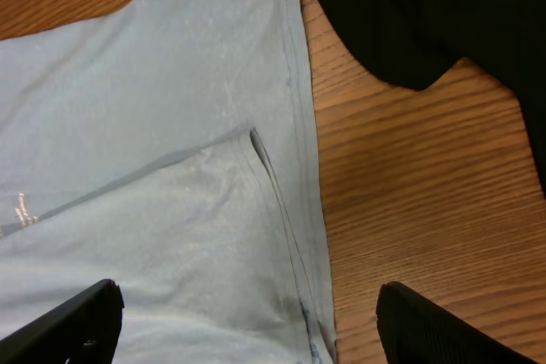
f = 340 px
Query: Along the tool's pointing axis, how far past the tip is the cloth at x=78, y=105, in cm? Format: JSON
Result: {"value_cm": 19.9}
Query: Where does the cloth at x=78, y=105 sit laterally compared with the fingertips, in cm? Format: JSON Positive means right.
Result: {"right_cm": -14.0}
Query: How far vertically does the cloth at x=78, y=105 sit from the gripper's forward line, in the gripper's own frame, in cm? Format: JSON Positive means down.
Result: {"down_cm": -1.0}
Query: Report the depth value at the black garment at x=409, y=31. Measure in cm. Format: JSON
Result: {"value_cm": 20.6}
